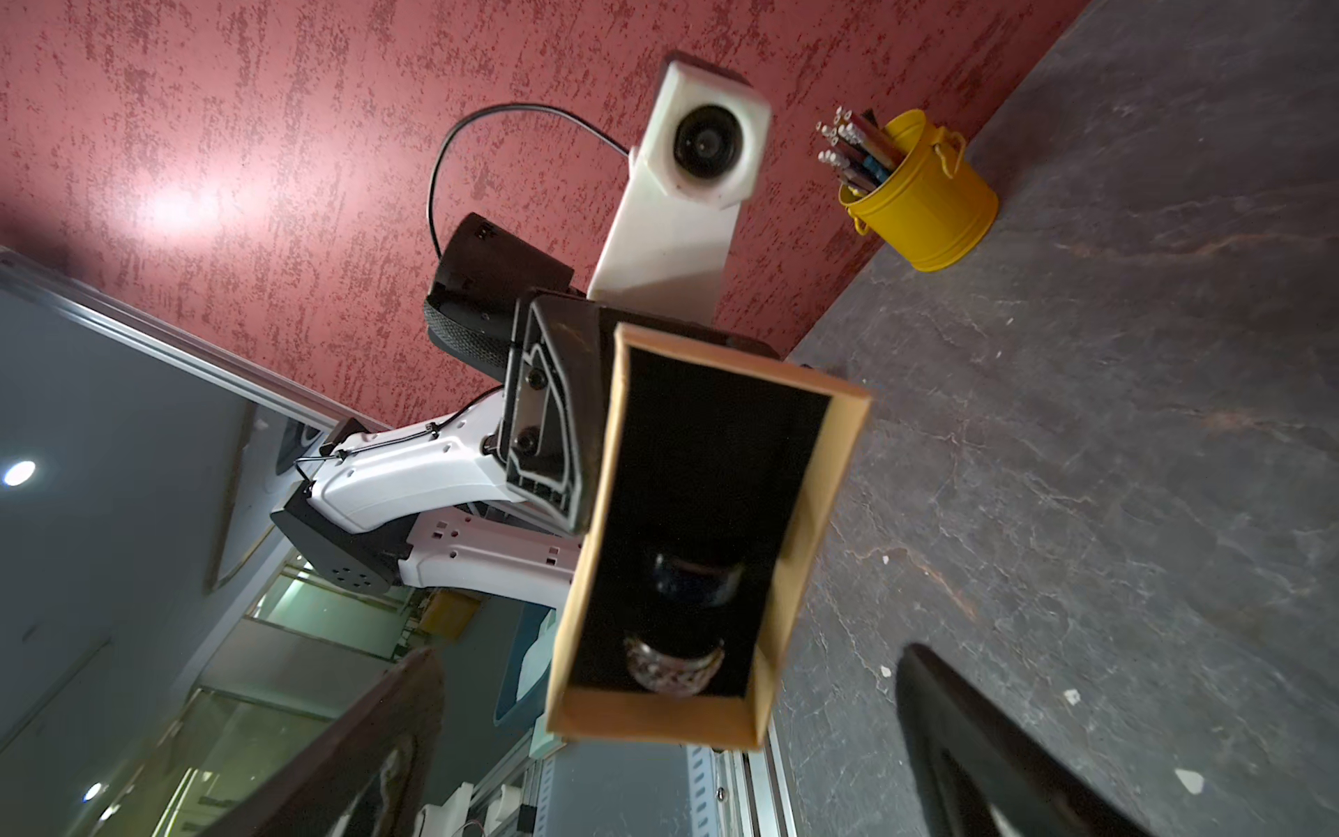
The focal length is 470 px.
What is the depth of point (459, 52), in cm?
49.5
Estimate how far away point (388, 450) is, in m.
0.339
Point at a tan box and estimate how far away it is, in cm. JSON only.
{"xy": [574, 707], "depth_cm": 9.7}
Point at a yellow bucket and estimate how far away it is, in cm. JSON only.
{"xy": [932, 210], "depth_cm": 43.7}
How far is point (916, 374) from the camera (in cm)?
44.9
